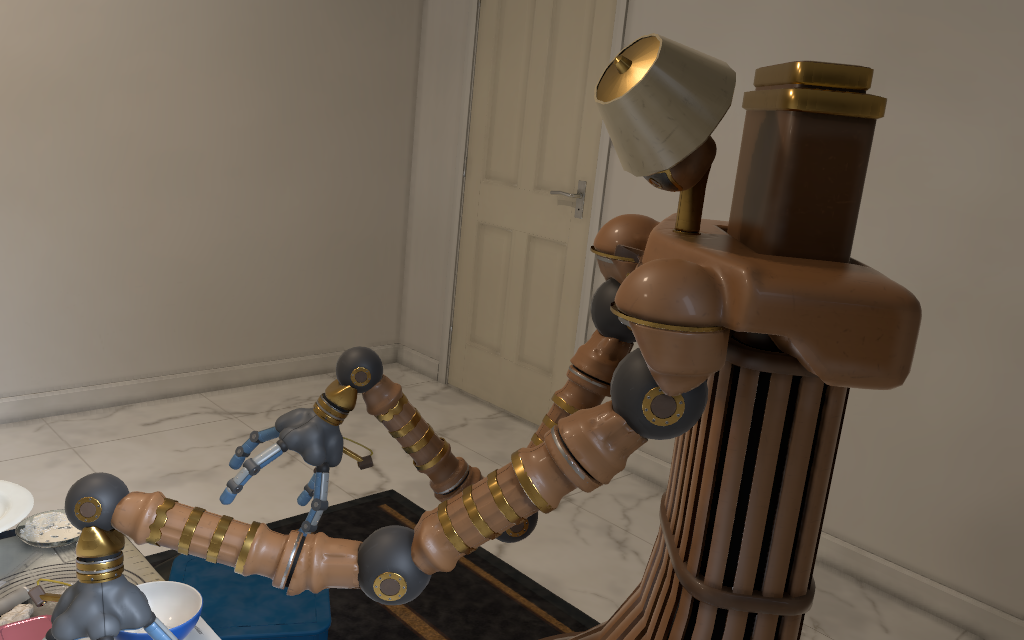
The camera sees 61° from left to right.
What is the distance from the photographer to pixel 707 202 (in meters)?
3.02

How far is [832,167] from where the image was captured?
46.12 inches

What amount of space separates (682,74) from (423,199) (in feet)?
10.16

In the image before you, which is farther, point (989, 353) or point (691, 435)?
point (989, 353)

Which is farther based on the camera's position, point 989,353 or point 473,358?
point 473,358

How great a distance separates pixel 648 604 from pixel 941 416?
144.8 centimetres

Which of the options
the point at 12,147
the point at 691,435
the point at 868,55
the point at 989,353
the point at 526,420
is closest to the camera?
the point at 691,435

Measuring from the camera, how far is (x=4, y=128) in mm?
3011

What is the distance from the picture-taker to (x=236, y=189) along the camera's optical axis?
3.65m

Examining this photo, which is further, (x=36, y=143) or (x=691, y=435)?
(x=36, y=143)

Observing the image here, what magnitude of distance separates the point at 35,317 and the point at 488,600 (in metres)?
2.06

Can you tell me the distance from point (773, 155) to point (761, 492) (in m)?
0.48

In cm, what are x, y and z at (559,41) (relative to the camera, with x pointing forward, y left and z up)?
(346.4, -19.1, 111.7)

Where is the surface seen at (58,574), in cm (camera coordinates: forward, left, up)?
(159.6, 83.8, -47.0)

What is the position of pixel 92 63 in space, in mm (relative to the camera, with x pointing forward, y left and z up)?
(3152, 1531, 936)

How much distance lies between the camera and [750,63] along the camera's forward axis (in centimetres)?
285.4

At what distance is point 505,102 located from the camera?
146.55 inches

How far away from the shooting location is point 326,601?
1799 millimetres

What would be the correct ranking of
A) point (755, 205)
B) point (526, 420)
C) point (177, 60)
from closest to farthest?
point (755, 205), point (177, 60), point (526, 420)

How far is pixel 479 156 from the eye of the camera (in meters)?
3.87

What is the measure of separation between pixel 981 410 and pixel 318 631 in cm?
189.0

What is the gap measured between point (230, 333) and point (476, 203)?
1.23 meters

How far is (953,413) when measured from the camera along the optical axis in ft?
8.17
